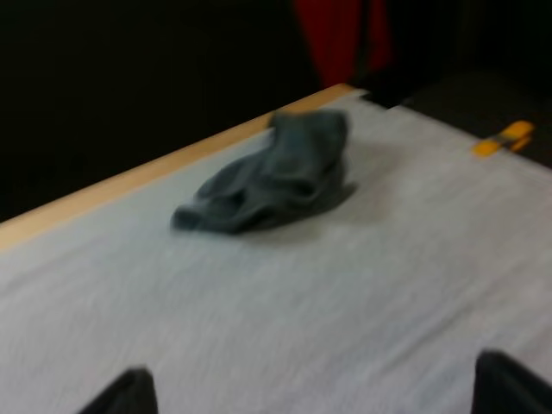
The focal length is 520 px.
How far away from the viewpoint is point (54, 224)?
1.719ft

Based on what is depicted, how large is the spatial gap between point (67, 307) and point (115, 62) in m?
0.517

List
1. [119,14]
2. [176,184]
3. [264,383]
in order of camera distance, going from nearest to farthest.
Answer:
[264,383] < [176,184] < [119,14]

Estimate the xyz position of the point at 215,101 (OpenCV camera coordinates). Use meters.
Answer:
(-0.135, -0.212, 0.977)

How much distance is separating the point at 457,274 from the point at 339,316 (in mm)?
118

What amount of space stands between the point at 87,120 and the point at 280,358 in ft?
2.033

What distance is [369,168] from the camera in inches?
23.71

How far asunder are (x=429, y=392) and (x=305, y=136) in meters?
0.313

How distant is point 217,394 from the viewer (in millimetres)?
393

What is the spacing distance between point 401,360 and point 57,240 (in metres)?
0.339

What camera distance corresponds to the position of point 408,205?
1.800 ft

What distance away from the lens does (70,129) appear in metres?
0.856

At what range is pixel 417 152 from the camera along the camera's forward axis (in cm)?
62.6

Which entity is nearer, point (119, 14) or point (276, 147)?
point (276, 147)

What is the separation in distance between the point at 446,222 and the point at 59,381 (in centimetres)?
37.4

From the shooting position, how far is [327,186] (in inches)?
21.89

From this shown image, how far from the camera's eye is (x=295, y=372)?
1.329 feet

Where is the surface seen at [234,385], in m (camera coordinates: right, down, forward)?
(-0.040, 0.129, 0.398)

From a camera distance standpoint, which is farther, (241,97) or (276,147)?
(241,97)

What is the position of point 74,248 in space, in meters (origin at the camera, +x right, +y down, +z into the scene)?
(-0.203, 0.031, 0.503)

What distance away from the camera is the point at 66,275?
1.574ft

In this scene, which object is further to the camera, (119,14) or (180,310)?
(119,14)

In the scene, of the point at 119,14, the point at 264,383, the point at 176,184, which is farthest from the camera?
the point at 119,14
